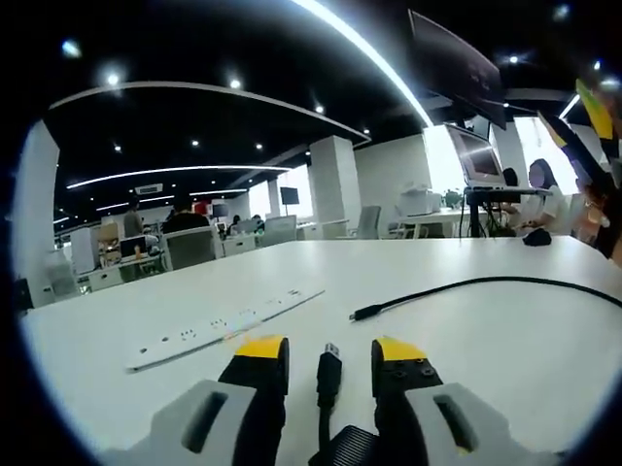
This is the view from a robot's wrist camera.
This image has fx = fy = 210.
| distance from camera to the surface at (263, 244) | 226.5 cm |
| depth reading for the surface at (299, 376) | 12.7 cm |
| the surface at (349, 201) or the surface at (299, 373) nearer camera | the surface at (299, 373) |
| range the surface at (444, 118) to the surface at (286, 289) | 447.1 cm |
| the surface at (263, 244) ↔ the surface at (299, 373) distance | 224.4 cm |
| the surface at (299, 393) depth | 10.8 cm |
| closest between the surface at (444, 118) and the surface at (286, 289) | the surface at (286, 289) |
